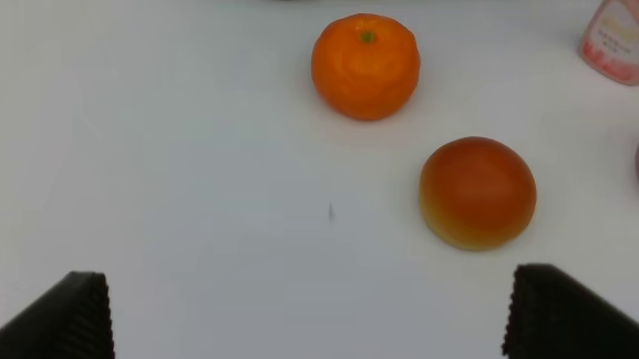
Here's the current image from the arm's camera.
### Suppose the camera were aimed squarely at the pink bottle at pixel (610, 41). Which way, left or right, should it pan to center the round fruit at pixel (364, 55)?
left

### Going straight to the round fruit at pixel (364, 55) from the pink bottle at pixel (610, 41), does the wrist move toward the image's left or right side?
left

